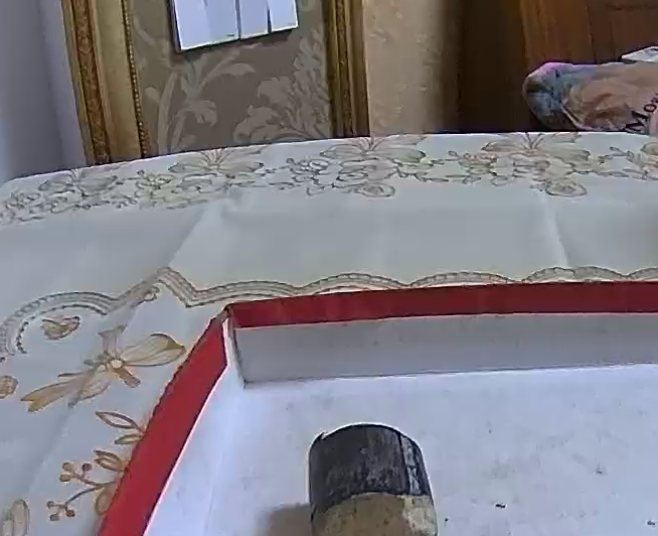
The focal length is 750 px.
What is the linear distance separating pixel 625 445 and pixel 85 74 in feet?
2.448

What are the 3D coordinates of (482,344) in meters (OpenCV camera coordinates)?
(0.056, 0.028, 0.274)

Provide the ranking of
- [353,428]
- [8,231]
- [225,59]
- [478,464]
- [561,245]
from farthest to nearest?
[225,59], [8,231], [561,245], [478,464], [353,428]

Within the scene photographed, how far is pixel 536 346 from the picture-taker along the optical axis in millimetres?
271

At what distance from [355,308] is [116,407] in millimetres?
101

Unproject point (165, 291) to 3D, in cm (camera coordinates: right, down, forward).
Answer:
(-8.0, 1.0, 36.5)

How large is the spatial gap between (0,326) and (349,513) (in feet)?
0.857

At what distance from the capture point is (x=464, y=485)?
225 millimetres

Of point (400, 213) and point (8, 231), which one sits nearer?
point (400, 213)

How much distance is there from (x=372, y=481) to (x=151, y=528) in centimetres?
6.6

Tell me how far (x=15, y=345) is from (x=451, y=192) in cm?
26.6

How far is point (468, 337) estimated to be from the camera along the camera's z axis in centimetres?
27.3

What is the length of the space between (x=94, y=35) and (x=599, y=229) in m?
0.628

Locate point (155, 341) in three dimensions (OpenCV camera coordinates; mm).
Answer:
(-77, 30, 327)

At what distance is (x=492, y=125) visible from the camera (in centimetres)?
117.3

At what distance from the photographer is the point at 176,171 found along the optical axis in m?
0.572

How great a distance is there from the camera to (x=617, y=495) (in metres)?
0.210

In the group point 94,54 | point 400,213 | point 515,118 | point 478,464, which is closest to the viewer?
point 478,464

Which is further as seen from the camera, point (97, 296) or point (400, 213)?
point (400, 213)

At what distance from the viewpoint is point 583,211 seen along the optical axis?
0.419 meters

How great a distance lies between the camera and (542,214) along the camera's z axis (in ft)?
1.370

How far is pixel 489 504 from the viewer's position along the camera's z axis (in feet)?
0.709

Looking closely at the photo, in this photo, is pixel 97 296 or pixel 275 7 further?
pixel 275 7
